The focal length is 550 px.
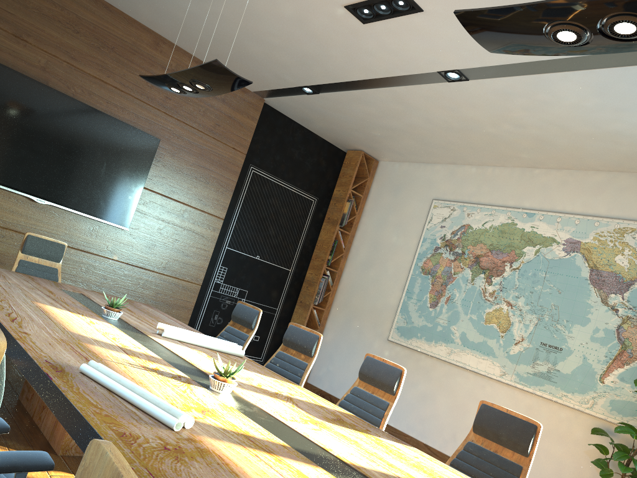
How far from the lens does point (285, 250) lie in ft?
27.4

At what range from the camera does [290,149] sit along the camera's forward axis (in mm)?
8083

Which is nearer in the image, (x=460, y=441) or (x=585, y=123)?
(x=585, y=123)

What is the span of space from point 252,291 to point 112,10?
3.98 metres

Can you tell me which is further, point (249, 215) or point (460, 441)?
point (249, 215)

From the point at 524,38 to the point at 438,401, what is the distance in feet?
17.8

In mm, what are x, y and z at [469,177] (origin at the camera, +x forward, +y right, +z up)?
(7376, 2027, 1169)

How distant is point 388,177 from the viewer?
8437 mm

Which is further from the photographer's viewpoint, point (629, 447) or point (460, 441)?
point (460, 441)

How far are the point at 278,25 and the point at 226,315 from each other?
4.09m

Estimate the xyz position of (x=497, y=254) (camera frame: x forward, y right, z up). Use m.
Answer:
(6.75, 2.20, 0.13)

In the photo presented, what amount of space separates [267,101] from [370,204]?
221cm

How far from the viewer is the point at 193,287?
732 centimetres

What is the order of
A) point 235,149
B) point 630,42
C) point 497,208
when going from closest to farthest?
1. point 630,42
2. point 497,208
3. point 235,149

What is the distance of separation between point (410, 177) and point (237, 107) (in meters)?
2.68

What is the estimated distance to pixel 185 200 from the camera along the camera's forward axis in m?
7.03

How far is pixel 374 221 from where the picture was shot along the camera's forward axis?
8393 mm

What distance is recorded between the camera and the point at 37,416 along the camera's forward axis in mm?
3685

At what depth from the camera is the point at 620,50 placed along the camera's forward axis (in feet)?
6.30

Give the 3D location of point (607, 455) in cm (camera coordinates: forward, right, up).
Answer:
(535, 281, -186)

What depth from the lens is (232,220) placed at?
7.65 metres

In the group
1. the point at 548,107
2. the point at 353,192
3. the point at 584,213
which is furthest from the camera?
the point at 353,192

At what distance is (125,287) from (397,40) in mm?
4231
